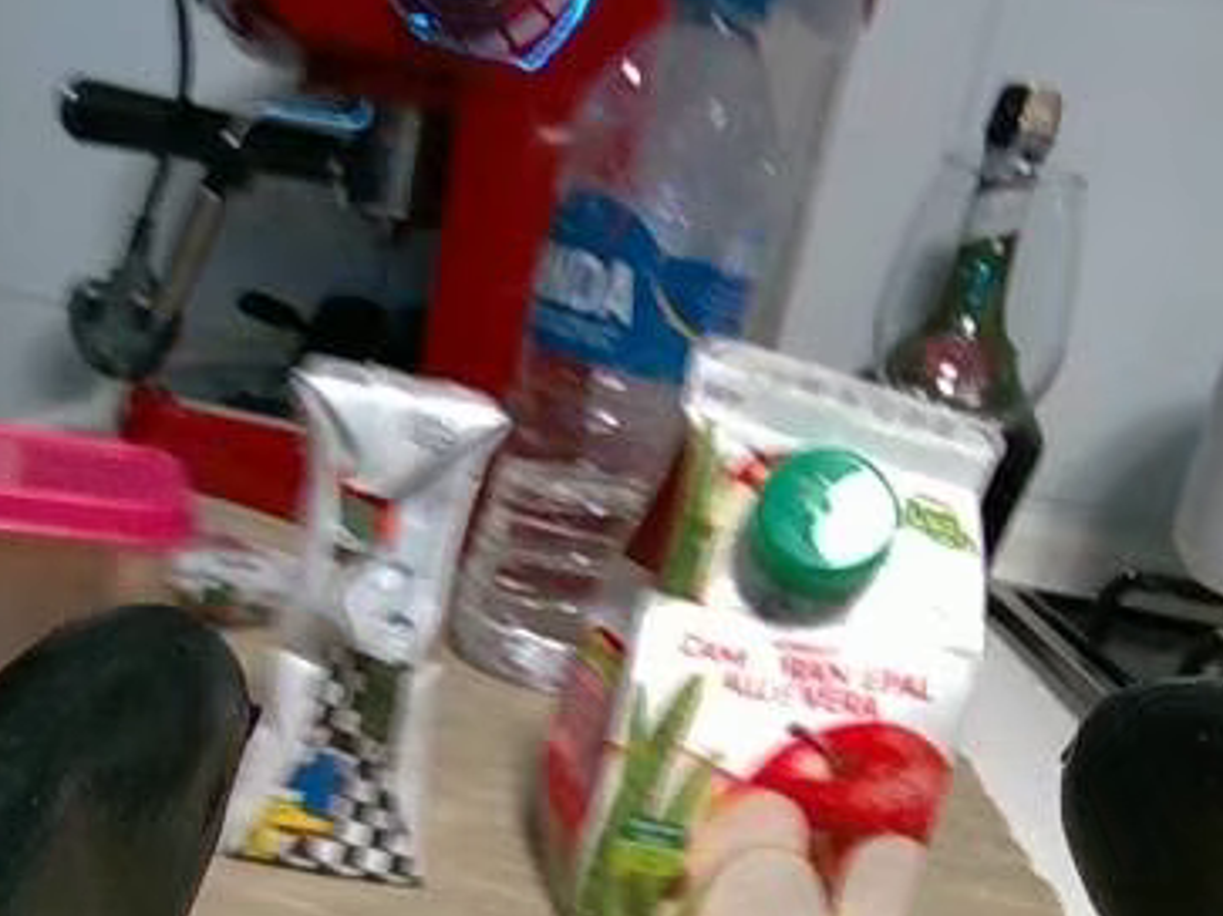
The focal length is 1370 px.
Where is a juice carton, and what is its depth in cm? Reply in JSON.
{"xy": [769, 661], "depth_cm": 26.7}
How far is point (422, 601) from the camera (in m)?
0.258
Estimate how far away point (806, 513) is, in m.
0.265
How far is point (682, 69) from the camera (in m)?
0.380
